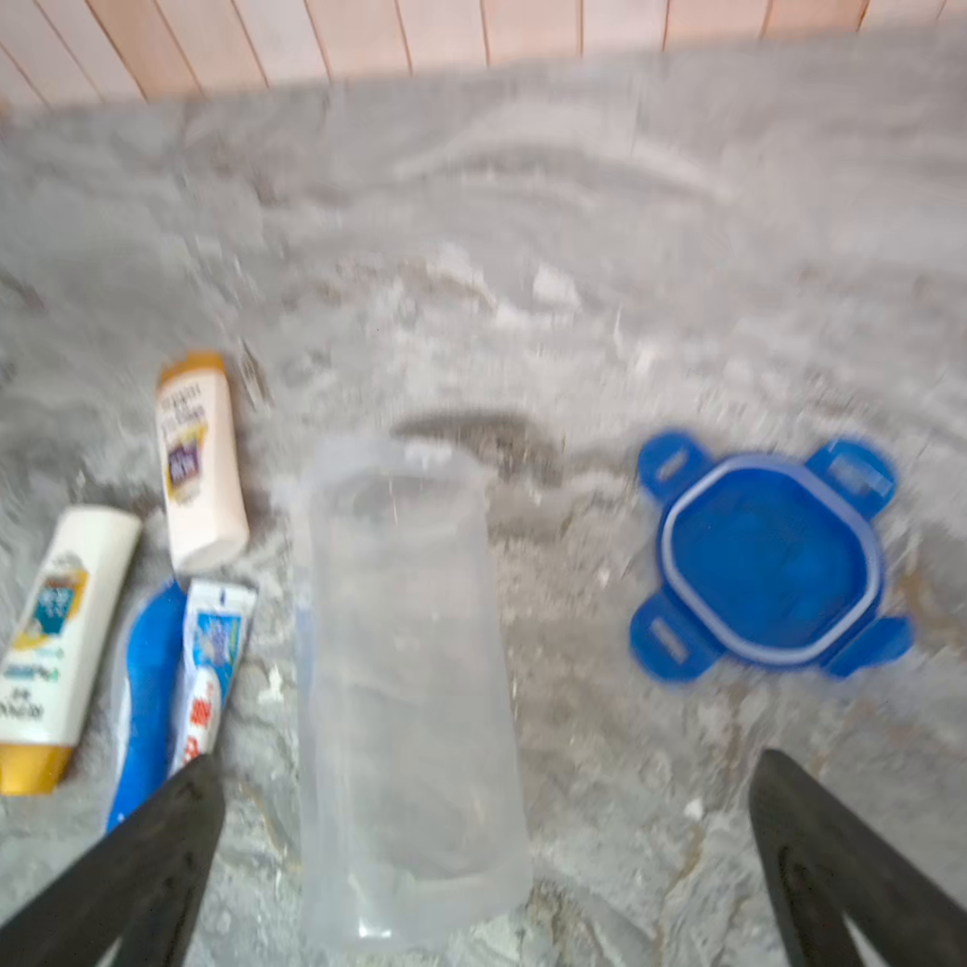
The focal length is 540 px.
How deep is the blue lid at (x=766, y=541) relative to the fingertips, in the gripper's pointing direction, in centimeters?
13.7 centimeters
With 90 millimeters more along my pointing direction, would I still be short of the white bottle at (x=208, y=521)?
yes
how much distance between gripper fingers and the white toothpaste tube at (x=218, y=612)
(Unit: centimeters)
21.1 centimeters
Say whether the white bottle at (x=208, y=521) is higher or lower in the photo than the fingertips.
higher
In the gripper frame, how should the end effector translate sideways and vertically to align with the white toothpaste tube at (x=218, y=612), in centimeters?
13.3 centimeters to the left, 8.3 centimeters down
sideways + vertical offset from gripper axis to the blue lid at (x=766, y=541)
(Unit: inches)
4.7 inches to the right, 1.6 inches down
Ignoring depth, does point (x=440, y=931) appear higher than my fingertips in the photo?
no
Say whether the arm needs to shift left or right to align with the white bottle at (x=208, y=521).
left
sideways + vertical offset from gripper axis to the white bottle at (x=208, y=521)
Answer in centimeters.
14.2 centimeters to the left, 5.0 centimeters down
